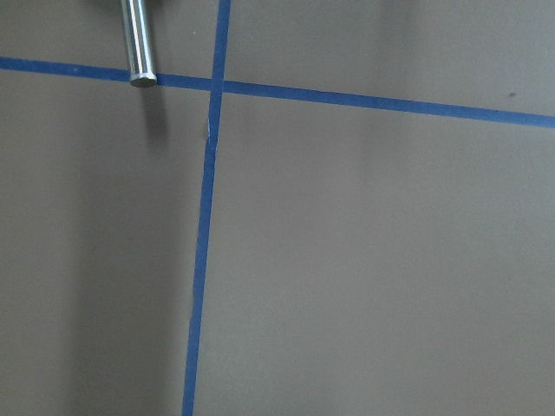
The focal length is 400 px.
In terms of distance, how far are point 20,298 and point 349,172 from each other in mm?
304

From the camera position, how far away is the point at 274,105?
13.59 inches

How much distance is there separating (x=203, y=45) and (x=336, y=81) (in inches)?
4.60

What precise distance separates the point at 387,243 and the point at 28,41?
35.0cm

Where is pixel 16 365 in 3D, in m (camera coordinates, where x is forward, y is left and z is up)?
(0.346, 0.228, -0.138)

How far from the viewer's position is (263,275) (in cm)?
35.3

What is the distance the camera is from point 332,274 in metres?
0.356

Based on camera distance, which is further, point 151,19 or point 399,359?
point 399,359

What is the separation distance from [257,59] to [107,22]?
0.421 feet

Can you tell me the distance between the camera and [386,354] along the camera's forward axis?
363 millimetres

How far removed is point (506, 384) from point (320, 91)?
319mm

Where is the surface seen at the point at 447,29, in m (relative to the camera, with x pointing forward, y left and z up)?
(0.350, -0.148, 0.155)

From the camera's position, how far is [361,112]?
1.146 ft

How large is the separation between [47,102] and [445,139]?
34.3 centimetres

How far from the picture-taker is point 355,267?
35.7cm

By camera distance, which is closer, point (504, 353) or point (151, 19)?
point (151, 19)

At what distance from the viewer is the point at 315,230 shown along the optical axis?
353mm

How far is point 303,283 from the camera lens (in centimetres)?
35.5

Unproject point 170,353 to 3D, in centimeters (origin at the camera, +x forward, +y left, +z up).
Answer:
(35.3, 9.5, -12.9)

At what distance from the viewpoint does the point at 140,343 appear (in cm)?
35.1
